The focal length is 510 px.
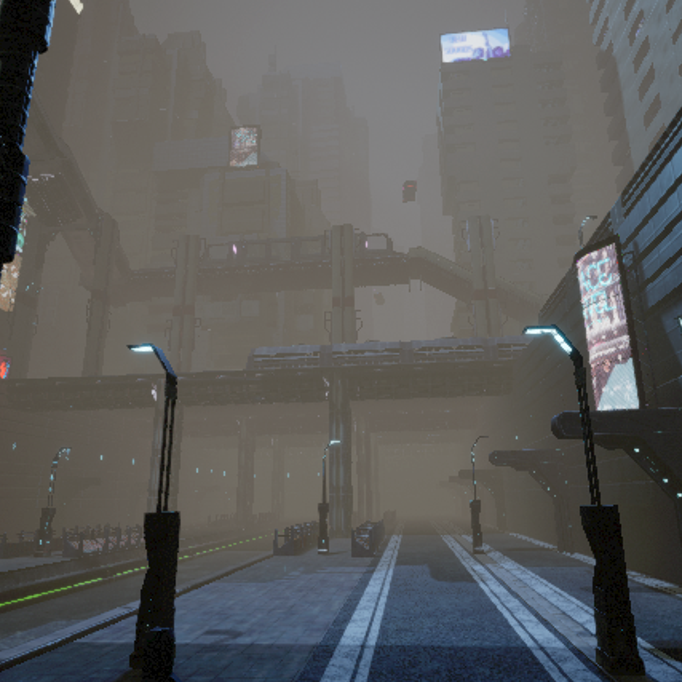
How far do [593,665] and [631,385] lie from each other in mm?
12130

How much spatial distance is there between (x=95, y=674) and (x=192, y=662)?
1.50 metres

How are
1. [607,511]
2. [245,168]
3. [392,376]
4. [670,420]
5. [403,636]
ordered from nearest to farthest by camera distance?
1. [607,511]
2. [403,636]
3. [670,420]
4. [392,376]
5. [245,168]

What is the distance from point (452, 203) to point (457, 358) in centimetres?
4505

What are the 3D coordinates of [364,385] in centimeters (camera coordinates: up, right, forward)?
(-338, 182, 3755)

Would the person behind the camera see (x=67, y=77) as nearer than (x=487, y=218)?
No

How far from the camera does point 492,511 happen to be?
160 ft

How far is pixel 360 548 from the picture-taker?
23540 millimetres

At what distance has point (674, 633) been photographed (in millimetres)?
9575

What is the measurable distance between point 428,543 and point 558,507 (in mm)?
8742

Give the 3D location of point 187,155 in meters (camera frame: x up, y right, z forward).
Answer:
(27.62, -22.91, 79.41)

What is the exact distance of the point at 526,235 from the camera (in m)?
66.5

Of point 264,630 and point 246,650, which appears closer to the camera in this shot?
point 246,650

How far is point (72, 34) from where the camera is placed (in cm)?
7089

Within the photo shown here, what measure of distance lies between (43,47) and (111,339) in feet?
262

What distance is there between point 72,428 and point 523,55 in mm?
75764

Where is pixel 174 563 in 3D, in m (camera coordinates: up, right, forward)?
(-3.99, -2.96, 9.04)

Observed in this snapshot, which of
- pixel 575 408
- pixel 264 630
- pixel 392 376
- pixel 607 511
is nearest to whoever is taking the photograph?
pixel 607 511

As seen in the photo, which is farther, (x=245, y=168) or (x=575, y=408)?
(x=245, y=168)

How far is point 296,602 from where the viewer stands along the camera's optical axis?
43.9 feet

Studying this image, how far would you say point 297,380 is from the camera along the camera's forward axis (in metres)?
38.4

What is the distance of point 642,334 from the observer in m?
16.8

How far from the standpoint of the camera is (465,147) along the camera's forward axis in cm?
7208
